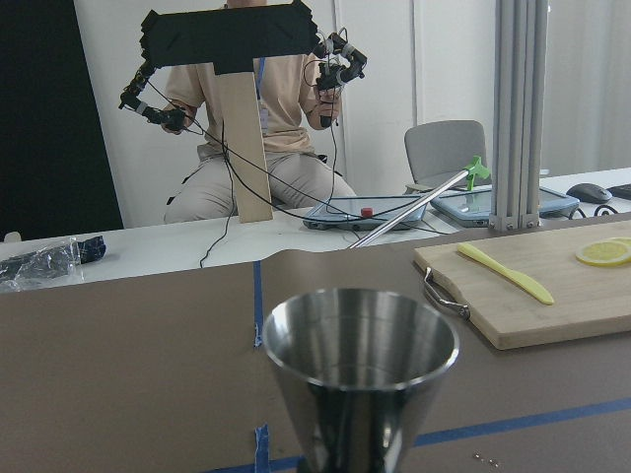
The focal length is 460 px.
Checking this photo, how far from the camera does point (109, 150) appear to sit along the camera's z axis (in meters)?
2.391

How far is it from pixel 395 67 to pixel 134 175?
1532 mm

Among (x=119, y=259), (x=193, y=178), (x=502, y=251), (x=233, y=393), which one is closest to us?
(x=233, y=393)

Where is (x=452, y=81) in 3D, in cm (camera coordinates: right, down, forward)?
(76.9, -89.2, 259.0)

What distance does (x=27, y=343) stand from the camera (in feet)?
1.652

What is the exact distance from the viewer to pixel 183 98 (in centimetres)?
171.2

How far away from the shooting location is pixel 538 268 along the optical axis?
1.721ft

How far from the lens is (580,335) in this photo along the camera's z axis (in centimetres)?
41.1

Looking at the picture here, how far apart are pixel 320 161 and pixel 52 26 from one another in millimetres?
1500

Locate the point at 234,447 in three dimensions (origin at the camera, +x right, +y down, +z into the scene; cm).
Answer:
(-5.8, 14.9, 32.6)

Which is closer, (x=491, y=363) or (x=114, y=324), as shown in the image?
(x=491, y=363)

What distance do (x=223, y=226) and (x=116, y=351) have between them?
0.819 meters

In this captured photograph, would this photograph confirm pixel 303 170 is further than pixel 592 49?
No

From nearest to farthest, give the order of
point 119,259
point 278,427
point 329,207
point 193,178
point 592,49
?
1. point 278,427
2. point 119,259
3. point 329,207
4. point 193,178
5. point 592,49

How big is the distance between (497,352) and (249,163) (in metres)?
0.891

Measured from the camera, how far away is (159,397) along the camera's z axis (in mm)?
390

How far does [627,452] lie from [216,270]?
513 millimetres

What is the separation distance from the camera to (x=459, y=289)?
49.3 cm

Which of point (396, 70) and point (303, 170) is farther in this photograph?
point (396, 70)

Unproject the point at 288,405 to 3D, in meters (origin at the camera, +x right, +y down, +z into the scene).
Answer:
(-0.012, 0.070, 0.193)

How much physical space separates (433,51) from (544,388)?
249.6 cm

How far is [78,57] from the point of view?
7.134 ft

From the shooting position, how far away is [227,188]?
1519mm
